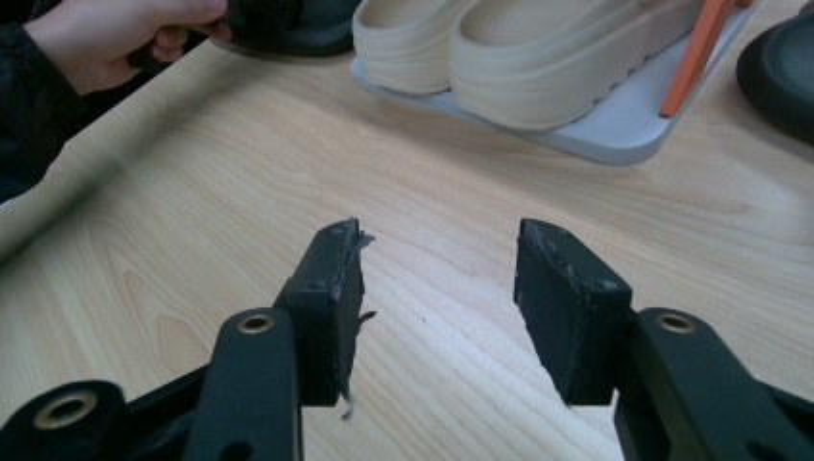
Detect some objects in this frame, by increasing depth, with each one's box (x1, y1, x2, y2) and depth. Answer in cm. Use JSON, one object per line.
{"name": "beige shoe", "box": [449, 0, 703, 131], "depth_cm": 21.0}
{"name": "beige shoe", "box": [353, 0, 470, 94], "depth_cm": 25.8}

